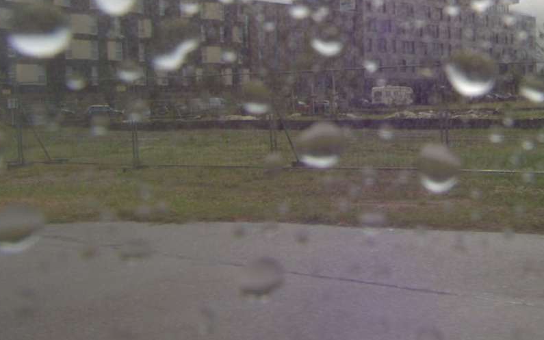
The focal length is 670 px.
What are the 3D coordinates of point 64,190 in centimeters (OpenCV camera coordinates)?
(-335, 30, 1176)

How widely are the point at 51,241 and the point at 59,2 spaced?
81262 millimetres

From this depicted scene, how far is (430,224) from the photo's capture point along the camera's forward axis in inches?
283

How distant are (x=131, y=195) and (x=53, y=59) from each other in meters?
77.7

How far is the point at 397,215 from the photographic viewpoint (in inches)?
307

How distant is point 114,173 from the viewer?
1489 centimetres

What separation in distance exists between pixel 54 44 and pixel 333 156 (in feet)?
240

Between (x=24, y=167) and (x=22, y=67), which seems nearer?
(x=24, y=167)

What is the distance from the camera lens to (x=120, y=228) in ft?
27.0

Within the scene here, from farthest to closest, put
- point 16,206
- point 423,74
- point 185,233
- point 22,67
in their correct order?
point 22,67 → point 423,74 → point 16,206 → point 185,233

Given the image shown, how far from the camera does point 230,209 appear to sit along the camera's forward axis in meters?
8.87

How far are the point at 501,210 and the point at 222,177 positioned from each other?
20.2 ft

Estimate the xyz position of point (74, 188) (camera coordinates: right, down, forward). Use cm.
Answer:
(-327, 27, 1207)

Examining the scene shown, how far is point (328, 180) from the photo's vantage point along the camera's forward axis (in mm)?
11804

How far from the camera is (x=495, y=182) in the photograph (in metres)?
10.6

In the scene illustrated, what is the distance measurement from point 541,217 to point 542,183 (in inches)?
134

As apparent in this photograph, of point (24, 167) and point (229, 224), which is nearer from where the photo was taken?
point (229, 224)

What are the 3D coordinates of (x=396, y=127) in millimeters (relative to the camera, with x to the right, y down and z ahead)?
(6065, -1972, 32125)

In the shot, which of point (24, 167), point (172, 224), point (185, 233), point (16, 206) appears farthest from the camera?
point (24, 167)

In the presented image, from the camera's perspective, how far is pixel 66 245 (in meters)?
7.35

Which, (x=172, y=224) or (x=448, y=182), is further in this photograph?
(x=448, y=182)

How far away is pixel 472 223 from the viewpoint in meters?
7.00

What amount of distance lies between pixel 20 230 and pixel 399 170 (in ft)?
22.4
